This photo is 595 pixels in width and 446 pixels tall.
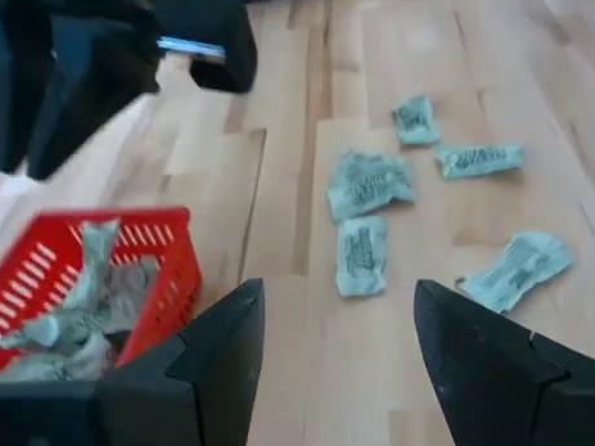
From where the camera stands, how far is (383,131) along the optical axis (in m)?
0.33

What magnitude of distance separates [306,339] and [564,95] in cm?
26.6

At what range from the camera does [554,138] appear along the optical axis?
11.17 inches

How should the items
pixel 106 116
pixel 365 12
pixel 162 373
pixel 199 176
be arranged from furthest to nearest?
pixel 365 12 > pixel 199 176 > pixel 106 116 > pixel 162 373

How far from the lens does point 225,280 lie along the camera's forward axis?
269 mm

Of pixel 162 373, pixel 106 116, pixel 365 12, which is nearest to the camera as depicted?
pixel 162 373

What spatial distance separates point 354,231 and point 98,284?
15.5 cm

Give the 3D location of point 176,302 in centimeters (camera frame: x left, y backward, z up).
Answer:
(6.7, -23.0, -4.4)

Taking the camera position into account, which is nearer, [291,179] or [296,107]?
[291,179]

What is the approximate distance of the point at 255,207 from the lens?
306mm

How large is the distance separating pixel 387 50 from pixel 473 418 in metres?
0.39

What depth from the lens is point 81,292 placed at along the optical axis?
22.9cm

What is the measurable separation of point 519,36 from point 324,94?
0.18 metres

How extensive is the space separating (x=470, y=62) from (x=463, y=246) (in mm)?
201

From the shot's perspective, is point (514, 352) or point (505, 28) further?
point (505, 28)

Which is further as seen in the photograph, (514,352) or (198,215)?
(198,215)

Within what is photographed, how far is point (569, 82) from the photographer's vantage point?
31.6 centimetres

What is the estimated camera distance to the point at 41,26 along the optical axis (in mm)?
208

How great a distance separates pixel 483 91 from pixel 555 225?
0.463 ft

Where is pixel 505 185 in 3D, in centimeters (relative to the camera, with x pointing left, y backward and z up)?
(-13.5, -26.7, 2.4)

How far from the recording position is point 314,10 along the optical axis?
1.617 feet

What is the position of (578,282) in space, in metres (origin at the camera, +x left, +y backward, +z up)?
(-0.148, -0.215, -0.031)

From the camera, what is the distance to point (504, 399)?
0.07m
